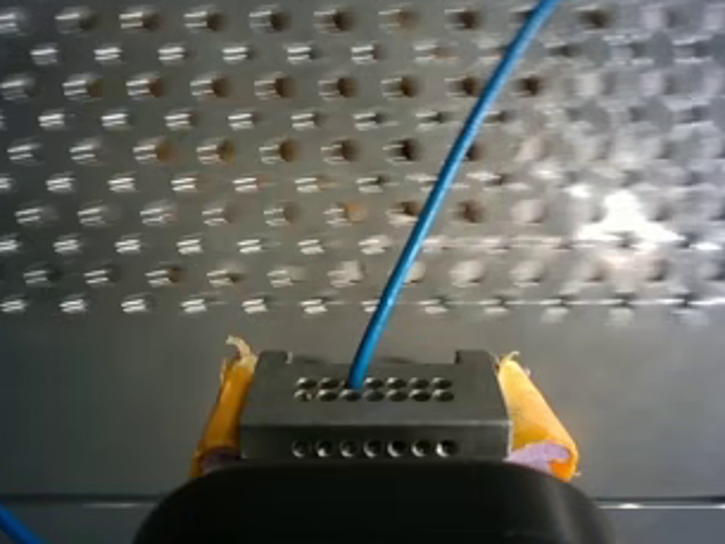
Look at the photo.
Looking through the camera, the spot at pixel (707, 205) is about 23.2 cm away.
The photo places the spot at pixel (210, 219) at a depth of 23.3 cm.
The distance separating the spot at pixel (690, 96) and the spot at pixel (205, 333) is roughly 17.3 cm.
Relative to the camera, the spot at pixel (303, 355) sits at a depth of 24.0 cm.
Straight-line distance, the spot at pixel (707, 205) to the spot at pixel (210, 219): 16.1 cm.
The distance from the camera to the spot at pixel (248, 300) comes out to 23.7 cm.
